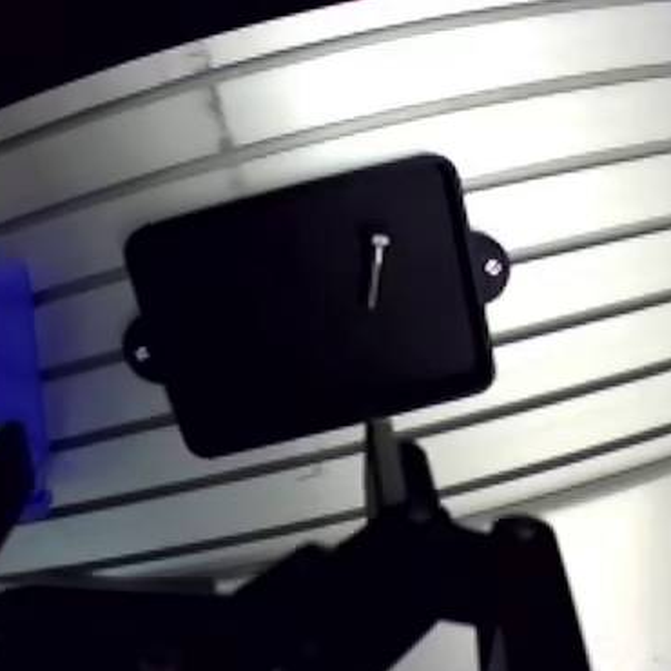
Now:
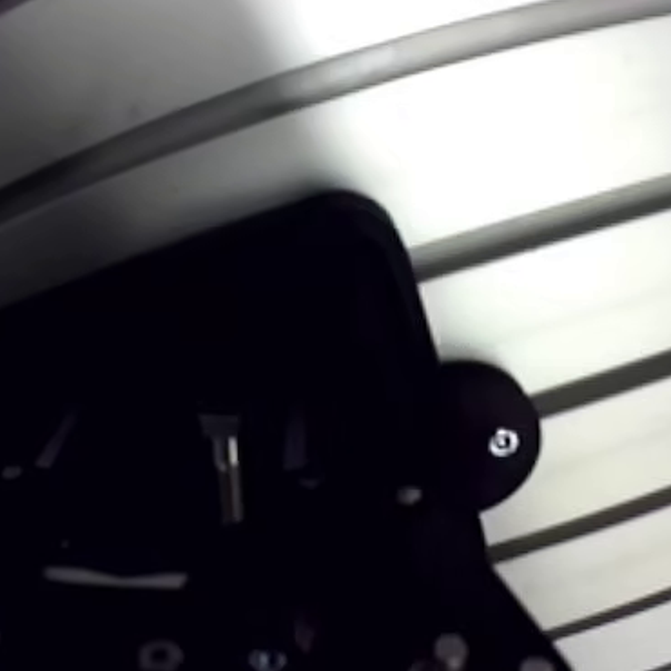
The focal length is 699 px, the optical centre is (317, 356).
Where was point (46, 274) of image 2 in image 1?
[302, 174]
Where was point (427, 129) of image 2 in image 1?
[467, 133]
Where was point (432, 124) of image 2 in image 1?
[469, 131]
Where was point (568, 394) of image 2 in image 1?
[522, 256]
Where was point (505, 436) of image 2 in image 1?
[493, 264]
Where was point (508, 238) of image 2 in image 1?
[496, 181]
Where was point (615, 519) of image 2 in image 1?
[549, 330]
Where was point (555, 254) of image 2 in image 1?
[516, 189]
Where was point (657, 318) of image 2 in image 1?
[562, 222]
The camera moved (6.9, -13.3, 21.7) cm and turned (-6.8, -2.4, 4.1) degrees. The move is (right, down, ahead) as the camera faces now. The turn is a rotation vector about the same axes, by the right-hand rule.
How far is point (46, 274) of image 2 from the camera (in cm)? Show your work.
In image 1: (302, 174)
Lens distortion: too large to triangulate
Depth ≈ 17.0 cm
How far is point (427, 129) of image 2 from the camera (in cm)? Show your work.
In image 1: (467, 133)
Lens distortion: too large to triangulate
Depth ≈ 15.5 cm
